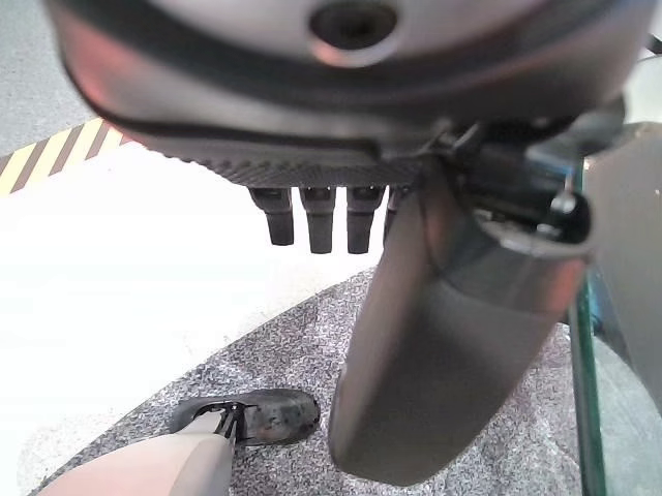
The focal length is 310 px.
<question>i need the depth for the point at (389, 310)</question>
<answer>7.5cm</answer>
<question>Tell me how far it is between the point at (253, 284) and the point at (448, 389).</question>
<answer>48.0cm</answer>
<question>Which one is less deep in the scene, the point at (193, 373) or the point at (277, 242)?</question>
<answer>the point at (277, 242)</answer>
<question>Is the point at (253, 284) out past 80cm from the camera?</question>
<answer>no</answer>
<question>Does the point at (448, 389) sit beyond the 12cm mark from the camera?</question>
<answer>no</answer>
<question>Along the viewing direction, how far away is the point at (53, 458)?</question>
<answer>41.3cm</answer>
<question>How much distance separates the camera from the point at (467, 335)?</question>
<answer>6.7cm</answer>
